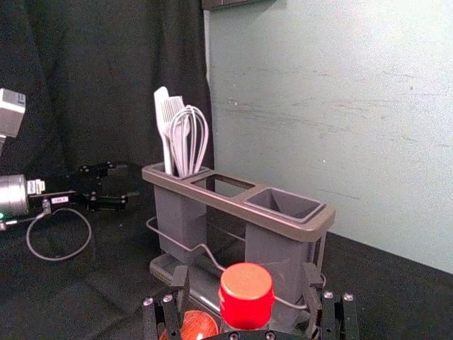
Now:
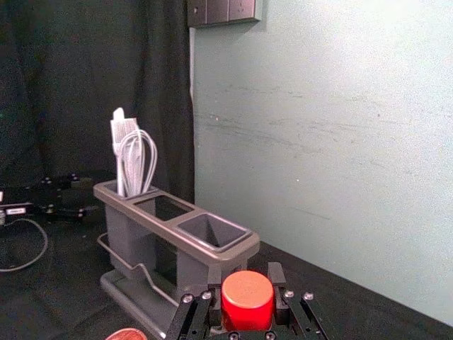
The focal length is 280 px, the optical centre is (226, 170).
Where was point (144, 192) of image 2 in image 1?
[196, 172]
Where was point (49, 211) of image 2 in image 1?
[93, 198]
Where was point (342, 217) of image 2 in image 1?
[373, 196]
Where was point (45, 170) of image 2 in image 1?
[67, 165]
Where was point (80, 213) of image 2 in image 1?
[123, 199]
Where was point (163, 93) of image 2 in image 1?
[179, 80]
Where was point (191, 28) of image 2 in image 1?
[205, 11]
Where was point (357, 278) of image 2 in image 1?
hidden
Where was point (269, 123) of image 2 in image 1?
[292, 104]
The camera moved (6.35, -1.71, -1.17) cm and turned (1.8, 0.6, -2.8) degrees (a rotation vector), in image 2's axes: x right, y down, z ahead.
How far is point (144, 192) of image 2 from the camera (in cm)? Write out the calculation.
Same point in image 1: (196, 172)
Lens distortion: small
With the camera's turn undone = (196, 172) rotated by (-1.8, -0.6, 2.8) degrees = (193, 179)
Disparity in x = 193 - 144 = 49 px
Pixels from centre = 193 - 226 = -33 px
Depth = (focal length * move right - pixels from centre * move ahead) / disparity = (280 * 6.35 - (-33) * (-1.17)) / 49 = (1778 - 38.61) / 49 = 1739.39 / 49 = 35.5 cm
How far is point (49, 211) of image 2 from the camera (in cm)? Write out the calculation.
Same point in image 1: (93, 198)
Lens distortion: small
With the camera's turn undone = (93, 198) rotated by (-1.8, -0.6, 2.8) degrees = (88, 200)
Disparity in x = 88 - 49 = 39 px
Pixels from centre = 88 - 226 = -138 px
Depth = (focal length * move right - pixels from centre * move ahead) / disparity = (280 * 6.35 - (-138) * (-1.17)) / 39 = (1778 - 161.46) / 39 = 1616.54 / 39 = 41.4 cm
